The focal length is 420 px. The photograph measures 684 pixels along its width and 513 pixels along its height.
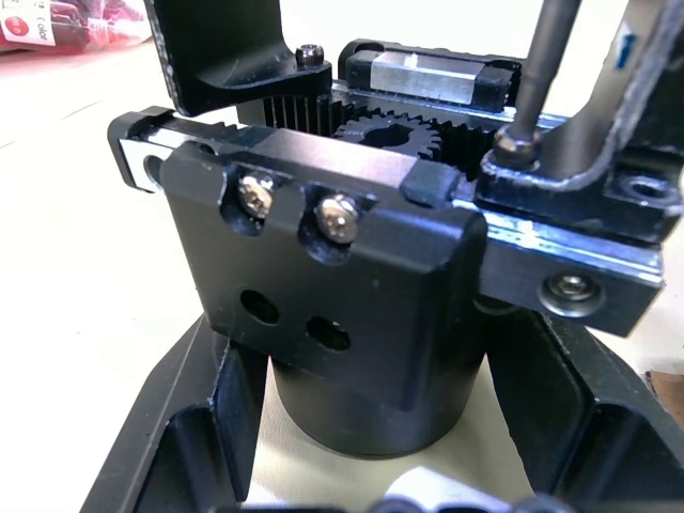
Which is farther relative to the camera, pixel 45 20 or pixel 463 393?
pixel 45 20

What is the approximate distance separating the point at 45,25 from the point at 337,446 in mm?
359

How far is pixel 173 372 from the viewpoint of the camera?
0.06 m

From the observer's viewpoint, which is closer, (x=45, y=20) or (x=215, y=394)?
(x=215, y=394)

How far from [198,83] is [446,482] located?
3.40 inches

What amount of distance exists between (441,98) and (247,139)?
0.117ft

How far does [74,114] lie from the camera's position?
21.9 cm

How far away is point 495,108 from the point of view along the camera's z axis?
0.07 meters

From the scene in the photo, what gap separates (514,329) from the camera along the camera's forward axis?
0.243 ft

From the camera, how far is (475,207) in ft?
0.18

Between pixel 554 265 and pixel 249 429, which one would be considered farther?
pixel 249 429

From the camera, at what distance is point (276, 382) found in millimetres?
88

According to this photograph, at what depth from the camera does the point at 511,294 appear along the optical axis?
0.06m

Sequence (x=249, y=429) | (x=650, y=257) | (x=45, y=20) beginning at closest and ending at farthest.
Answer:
(x=650, y=257) < (x=249, y=429) < (x=45, y=20)

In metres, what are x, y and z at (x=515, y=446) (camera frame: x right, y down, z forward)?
(0.038, 0.040, 0.085)

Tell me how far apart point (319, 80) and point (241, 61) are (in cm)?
1.4

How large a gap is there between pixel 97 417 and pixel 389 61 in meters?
0.10

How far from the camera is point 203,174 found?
0.06 meters

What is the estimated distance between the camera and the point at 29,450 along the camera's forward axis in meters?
0.09

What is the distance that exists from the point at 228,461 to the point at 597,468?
0.06 m

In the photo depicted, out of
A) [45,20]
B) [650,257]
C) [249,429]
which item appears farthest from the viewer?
[45,20]

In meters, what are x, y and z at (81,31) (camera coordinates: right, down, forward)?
(-0.189, -0.166, 0.303)

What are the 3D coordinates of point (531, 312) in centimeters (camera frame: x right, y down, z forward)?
(3.3, 1.0, 7.0)
